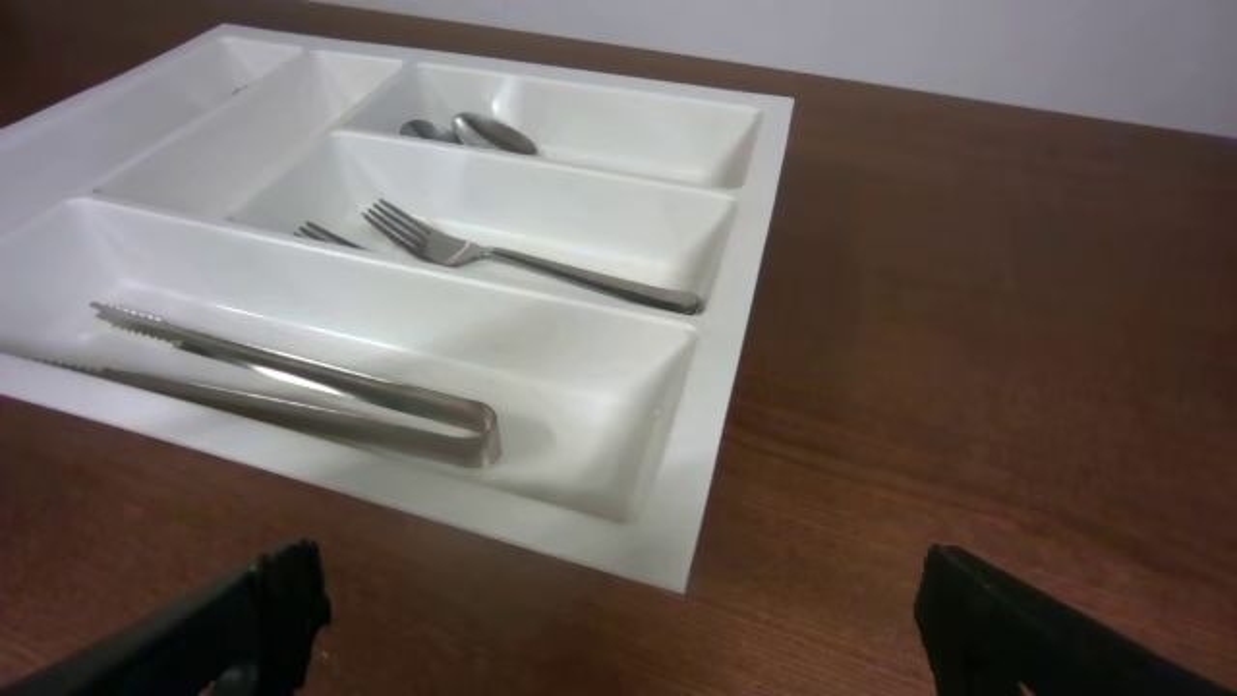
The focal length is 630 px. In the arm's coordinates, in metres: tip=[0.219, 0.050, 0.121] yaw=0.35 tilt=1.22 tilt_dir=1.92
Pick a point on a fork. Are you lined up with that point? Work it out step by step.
Fork: at (422, 240)
Spot straight below the gripper: below the picture
Gap right in the picture ≈ -0.107 m
Gap up in the picture ≈ 0.246 m
Picture right, in the arm's axes = (cos(yaw), sin(yaw)) = (cos(0.35), sin(0.35)) = (0.939, 0.343)
Picture up, in the arm's axes = (-sin(yaw), cos(yaw)) = (-0.343, 0.939)
Move = gap right × picture right + gap up × picture up = -0.107 × (0.939, 0.343) + 0.246 × (-0.343, 0.939) = (-0.185, 0.194) m
New position = tip + move = (0.219, 0.050) + (-0.185, 0.194) = (0.034, 0.244) m
Length of the move = √((-0.185)² + 0.194²) = 0.268 m
Lined up (within 0.02 m)? 0.268 ≥ 0.02, so no
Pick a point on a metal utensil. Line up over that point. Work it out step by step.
Metal utensil: at (484, 132)
Spot straight below the gripper: below the picture
Gap right in the picture ≈ -0.086 m
Gap up in the picture ≈ 0.347 m
Picture right, in the arm's axes = (cos(yaw), sin(yaw)) = (cos(0.35), sin(0.35)) = (0.939, 0.343)
Picture up, in the arm's axes = (-sin(yaw), cos(yaw)) = (-0.343, 0.939)
Move = gap right × picture right + gap up × picture up = -0.086 × (0.939, 0.343) + 0.347 × (-0.343, 0.939) = (-0.200, 0.296) m
New position = tip + move = (0.219, 0.050) + (-0.200, 0.296) = (0.019, 0.346) m
Length of the move = √((-0.200)² + 0.296²) = 0.357 m
Already lined up (within 0.02 m)? 0.357 ≥ 0.02, so no
